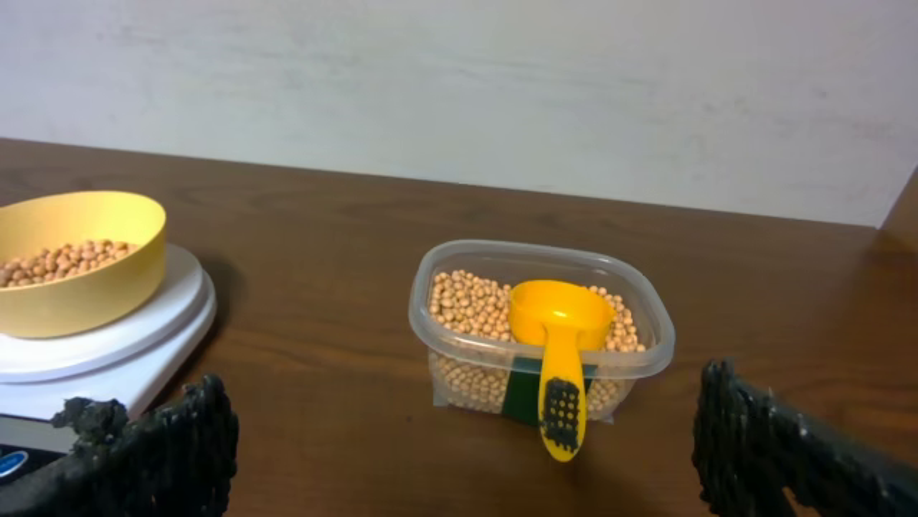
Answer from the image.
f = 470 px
Q: Align with the small round pale yellow bowl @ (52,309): left or right?
A) left B) right
A: A)
Q: My fingers vs the yellow scoop: how far apart, left to right?
A) left 6.6 cm B) right 6.6 cm
A: B)
Q: 30 cm forward along the gripper axis — would that still leave it short of the yellow scoop?
A) No B) Yes
A: A)
Q: What is the distance between the camera and the small round pale yellow bowl?
A) 25.0 cm B) 101.7 cm C) 50.4 cm
A: A)
